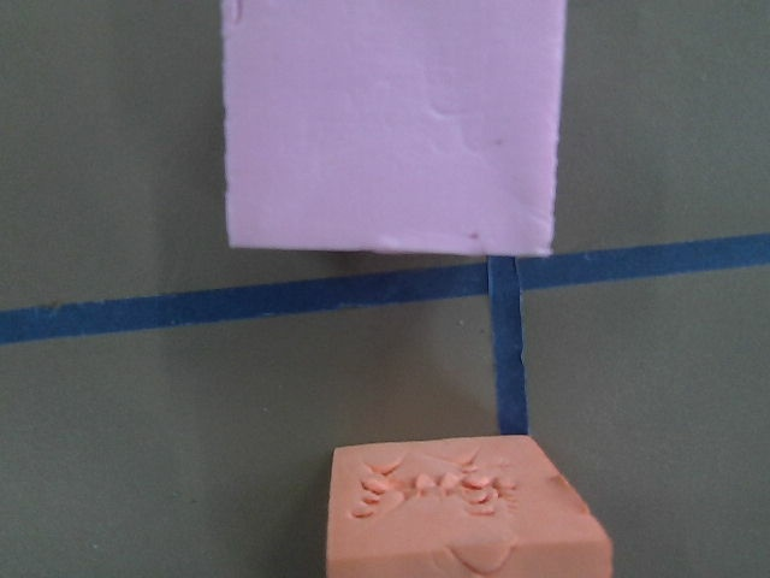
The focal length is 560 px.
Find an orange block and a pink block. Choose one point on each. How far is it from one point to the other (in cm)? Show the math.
Orange block: at (463, 512), depth: about 12.8 cm
Pink block: at (390, 119), depth: about 10.2 cm
Gap in the image plane: about 8.4 cm
Depth gap = 12.8 - 10.2 = 2.6 cm
Total distance = sqrt(gap in the image plane^2 + depth gap^2) = sqrt(8.4^2 + 2.6^2) = 8.8 cm
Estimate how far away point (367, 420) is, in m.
0.172
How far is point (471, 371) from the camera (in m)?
0.172
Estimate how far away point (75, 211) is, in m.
0.157
